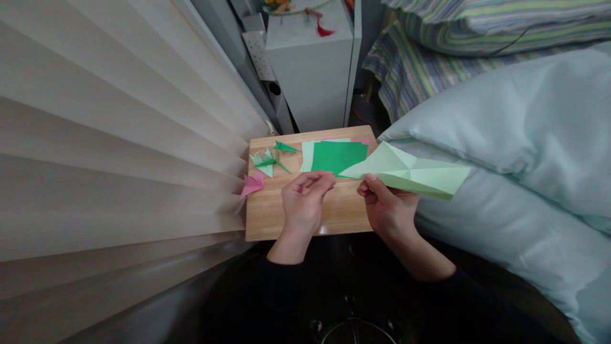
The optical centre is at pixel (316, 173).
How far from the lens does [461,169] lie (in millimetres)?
230

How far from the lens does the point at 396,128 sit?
0.387 meters

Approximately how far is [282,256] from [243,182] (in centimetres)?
32.7

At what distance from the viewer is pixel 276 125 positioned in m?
0.866

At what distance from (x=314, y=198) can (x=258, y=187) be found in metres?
0.274

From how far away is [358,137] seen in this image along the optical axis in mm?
468

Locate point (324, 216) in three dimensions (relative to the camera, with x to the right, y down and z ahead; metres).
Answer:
(0.020, 0.142, 0.380)

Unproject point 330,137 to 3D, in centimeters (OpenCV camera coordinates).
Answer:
(4.4, -15.0, 47.7)

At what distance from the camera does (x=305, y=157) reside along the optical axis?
0.457 m

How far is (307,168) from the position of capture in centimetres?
44.3

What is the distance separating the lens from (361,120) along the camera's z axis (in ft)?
3.288

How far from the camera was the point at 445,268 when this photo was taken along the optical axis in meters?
0.181

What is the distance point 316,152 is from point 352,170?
25.2cm

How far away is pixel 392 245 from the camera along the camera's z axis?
20.9cm

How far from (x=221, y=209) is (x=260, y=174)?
0.508ft

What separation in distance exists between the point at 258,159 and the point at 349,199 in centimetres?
30.0

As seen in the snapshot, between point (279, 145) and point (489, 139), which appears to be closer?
point (489, 139)

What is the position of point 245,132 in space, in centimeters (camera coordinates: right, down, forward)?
(-23.0, -17.6, 48.4)

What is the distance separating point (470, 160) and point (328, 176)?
0.301 metres
